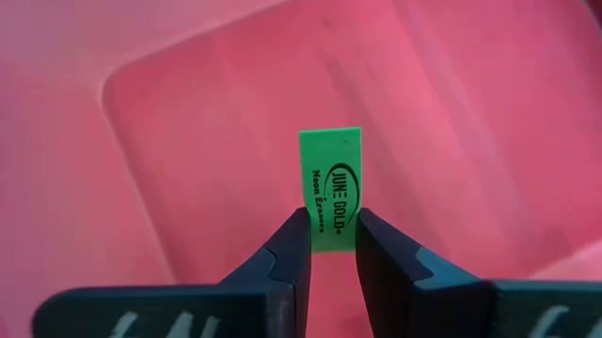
Operator: Depth to the pink bin at column 188, row 141, please.
A: 13.8 centimeters
B: 25.4 centimeters
Robot: A
Operator: Which is further into the scene, the green eraser at column 331, row 188 or the spot at column 293, row 105?
A: the green eraser at column 331, row 188
B: the spot at column 293, row 105
Robot: B
Operator: Camera-to-spot at column 42, row 154 range?
A: 13.4 centimeters
B: 24.3 centimeters
Robot: A
Operator: Please determine how far apart the green eraser at column 331, row 188 and the pink bin at column 188, row 141 are.
A: 4.1 centimeters
B: 2.2 centimeters
C: 14.5 centimeters
D: 7.7 centimeters
Robot: D
Operator: Estimate how far from the lens the spot at column 175, row 105 is.
A: 30.5 centimeters
B: 14.0 centimeters
Robot: B
